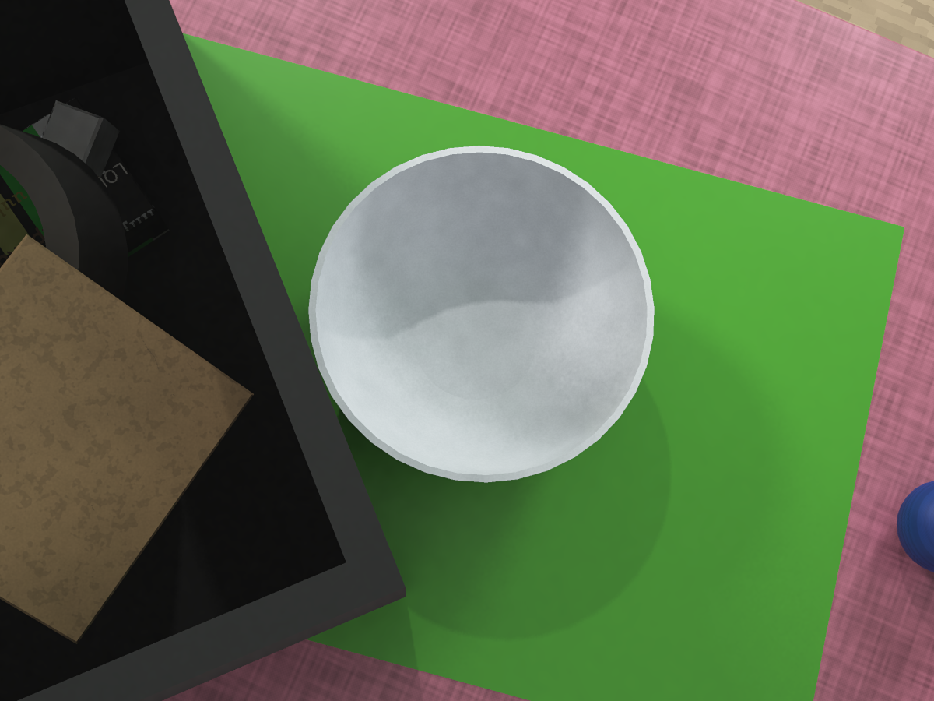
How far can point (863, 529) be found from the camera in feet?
1.853

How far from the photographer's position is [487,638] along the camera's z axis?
54.6cm

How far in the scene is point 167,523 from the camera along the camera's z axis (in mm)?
547

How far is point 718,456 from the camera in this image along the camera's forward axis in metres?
0.569

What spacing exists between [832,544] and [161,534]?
309mm

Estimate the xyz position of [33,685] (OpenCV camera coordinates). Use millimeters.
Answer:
(-190, 147, 529)

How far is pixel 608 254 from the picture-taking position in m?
0.544

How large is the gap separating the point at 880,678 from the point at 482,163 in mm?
296

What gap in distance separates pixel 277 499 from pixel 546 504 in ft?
0.407

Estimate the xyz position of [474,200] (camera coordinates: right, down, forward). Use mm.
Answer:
(3, -70, 560)

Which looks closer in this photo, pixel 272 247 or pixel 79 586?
pixel 79 586

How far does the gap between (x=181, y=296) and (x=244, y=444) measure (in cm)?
7.7

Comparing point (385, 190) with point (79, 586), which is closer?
point (79, 586)

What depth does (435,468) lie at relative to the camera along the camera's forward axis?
49.9 centimetres

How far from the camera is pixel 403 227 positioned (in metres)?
0.558

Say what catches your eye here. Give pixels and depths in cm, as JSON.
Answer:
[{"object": "block", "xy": [82, 135], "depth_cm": 52.7}]

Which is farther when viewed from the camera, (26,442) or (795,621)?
(795,621)

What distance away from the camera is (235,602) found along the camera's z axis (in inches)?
21.29
